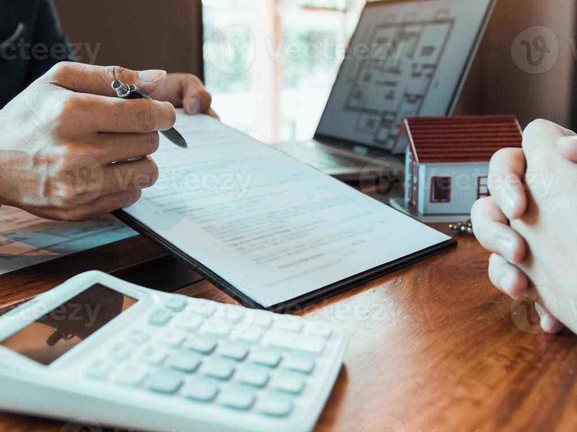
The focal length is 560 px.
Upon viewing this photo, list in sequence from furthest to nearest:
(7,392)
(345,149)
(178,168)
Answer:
(345,149), (178,168), (7,392)

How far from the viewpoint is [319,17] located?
120 inches

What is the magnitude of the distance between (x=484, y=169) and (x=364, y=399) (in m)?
0.43

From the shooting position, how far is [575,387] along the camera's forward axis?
0.33 meters

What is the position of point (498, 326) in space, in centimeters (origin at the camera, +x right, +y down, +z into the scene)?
(15, 8, 40)

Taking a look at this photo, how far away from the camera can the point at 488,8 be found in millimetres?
945

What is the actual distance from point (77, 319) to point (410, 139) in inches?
18.9

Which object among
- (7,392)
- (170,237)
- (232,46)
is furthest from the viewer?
(232,46)

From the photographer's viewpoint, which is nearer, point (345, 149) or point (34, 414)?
point (34, 414)

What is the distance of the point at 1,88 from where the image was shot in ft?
3.96

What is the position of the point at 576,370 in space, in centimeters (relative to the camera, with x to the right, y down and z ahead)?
(17, 9, 34)

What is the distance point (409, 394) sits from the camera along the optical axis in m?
0.31

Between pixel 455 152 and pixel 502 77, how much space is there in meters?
2.13

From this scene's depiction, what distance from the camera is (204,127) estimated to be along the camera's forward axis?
744 millimetres

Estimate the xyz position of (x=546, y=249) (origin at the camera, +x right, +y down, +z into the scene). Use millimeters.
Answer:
(173, 22, 382)

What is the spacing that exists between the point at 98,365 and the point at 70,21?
1.49 meters

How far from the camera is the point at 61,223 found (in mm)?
663

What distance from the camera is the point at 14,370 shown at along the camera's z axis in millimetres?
266

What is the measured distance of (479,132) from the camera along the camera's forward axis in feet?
2.25

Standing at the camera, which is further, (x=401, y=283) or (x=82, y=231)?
(x=82, y=231)

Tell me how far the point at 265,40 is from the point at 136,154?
2435mm

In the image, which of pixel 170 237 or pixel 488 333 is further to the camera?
pixel 170 237

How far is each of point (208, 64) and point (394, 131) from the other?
1.63 meters
